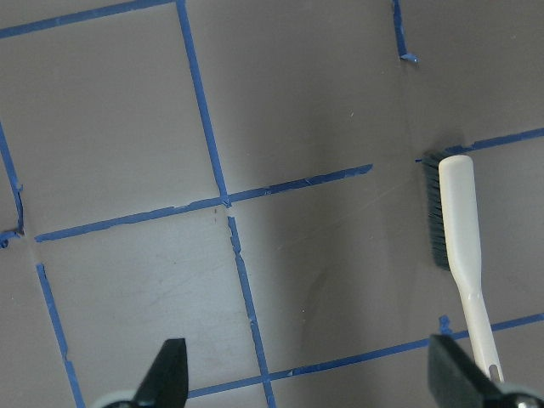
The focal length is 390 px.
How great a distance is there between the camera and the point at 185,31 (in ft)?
1.49

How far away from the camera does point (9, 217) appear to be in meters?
0.47

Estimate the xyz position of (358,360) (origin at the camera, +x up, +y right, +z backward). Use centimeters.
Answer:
(-20.3, 11.0, -51.4)

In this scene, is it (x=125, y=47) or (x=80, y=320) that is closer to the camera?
(x=125, y=47)

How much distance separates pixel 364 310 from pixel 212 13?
1.330 feet

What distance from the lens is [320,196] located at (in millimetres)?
485

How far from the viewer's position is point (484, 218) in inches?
19.51

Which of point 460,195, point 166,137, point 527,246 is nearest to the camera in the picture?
point 460,195

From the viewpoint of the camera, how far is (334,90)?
46.9cm

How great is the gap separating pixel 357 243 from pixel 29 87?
1.415 feet

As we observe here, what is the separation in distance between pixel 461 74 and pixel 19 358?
650 millimetres

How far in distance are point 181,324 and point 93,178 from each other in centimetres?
21.0

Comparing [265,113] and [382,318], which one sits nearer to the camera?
[265,113]

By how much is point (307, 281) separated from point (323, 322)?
2.30 inches

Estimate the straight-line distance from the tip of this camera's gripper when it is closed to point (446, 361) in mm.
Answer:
54

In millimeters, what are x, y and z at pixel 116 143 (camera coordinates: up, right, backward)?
(74, -187, -468)

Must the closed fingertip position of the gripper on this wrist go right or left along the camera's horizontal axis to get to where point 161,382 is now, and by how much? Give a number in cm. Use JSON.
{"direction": "left", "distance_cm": 4.5}

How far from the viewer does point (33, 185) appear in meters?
0.47

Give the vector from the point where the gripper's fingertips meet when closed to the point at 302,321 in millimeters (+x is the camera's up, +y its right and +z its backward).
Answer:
(-91, 23, -344)

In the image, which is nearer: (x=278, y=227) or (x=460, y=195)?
(x=460, y=195)

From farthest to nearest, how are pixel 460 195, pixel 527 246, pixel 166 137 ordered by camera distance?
1. pixel 527 246
2. pixel 166 137
3. pixel 460 195

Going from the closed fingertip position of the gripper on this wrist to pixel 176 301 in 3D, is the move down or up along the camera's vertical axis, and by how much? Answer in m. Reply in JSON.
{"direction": "down", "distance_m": 0.063}

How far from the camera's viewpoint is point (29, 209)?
473 mm

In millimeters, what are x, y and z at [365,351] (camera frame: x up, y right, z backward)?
(-190, 119, -512)

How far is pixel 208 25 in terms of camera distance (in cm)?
45.5

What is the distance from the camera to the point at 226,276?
493mm

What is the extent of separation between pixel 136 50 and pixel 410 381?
1.764 ft
